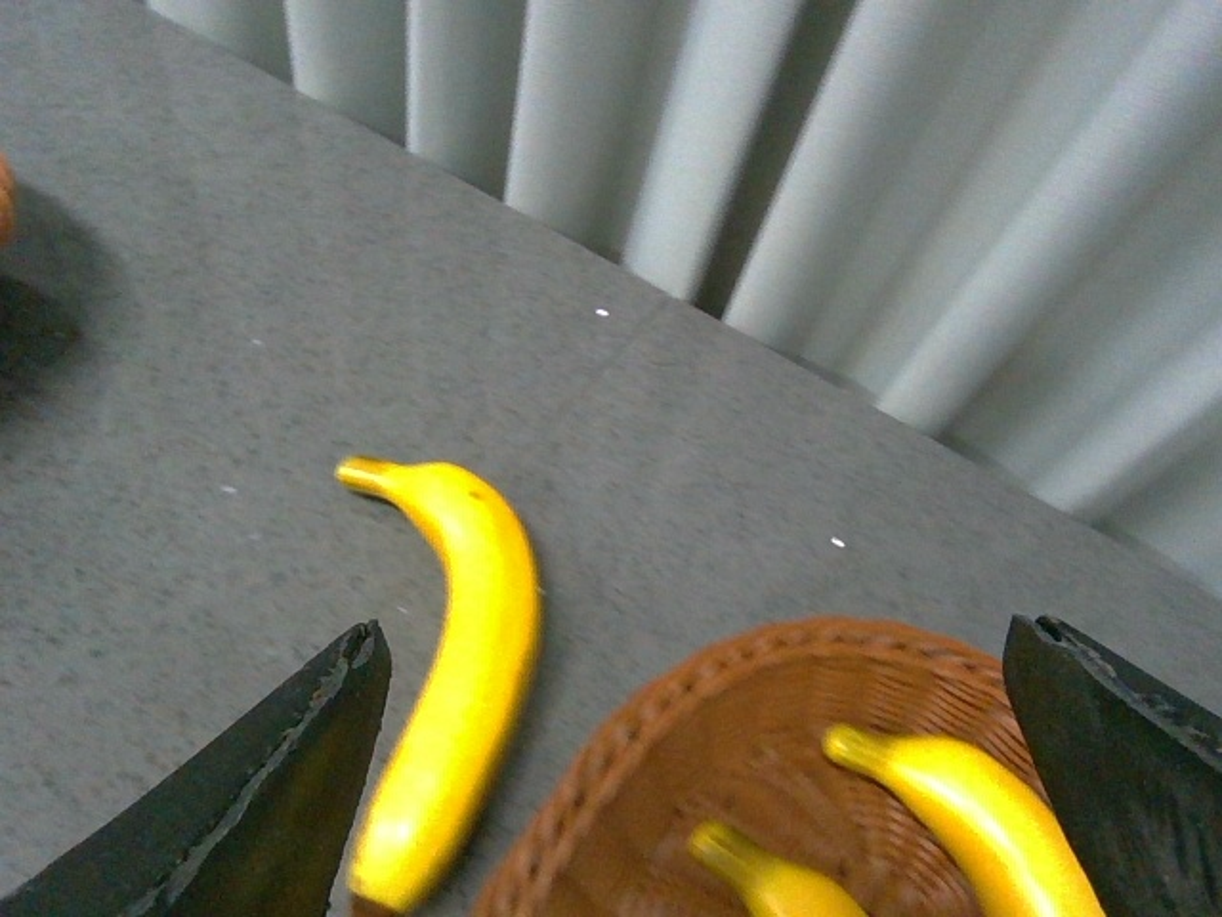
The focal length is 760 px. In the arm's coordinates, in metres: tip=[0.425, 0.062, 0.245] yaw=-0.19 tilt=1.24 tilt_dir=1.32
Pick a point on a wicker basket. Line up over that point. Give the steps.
Wicker basket: pixel (715, 740)
Going straight down, the gripper lands at: (529, 897)
Error right in the image: about 0.070 m
Error up in the image: about 0.064 m
Image right, in the arm's axes = (cos(yaw), sin(yaw)) = (cos(-0.19), sin(-0.19)) = (0.982, -0.189)
Image up, in the arm's axes = (-sin(yaw), cos(yaw)) = (0.189, 0.982)
Move = error right * image right + error up * image up = 0.070 * (0.982, -0.189) + 0.064 * (0.189, 0.982) = (0.081, 0.050) m
Goal = tip + move = (0.425, 0.062) + (0.081, 0.050) = (0.506, 0.112) m
Length of the move = sqrt(0.081^2 + 0.050^2) = 0.095 m
Already lined up (within 0.02 m)? 0.095 >= 0.02, so no
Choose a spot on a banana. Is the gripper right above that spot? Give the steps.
Banana: pixel (434, 782)
Going straight down, the gripper lands at: (529, 897)
Error right in the image: about -0.033 m
Error up in the image: about 0.038 m
Image right, in the arm's axes = (cos(yaw), sin(yaw)) = (cos(-0.19), sin(-0.19)) = (0.982, -0.189)
Image up, in the arm's axes = (-sin(yaw), cos(yaw)) = (0.189, 0.982)
Move = error right * image right + error up * image up = -0.033 * (0.982, -0.189) + 0.038 * (0.189, 0.982) = (-0.025, 0.044) m
Goal = tip + move = (0.425, 0.062) + (-0.025, 0.044) = (0.400, 0.106) m
Length of the move = sqrt((-0.025)^2 + 0.044^2) = 0.051 m
Lined up (within 0.02 m)? 0.051 >= 0.02, so no
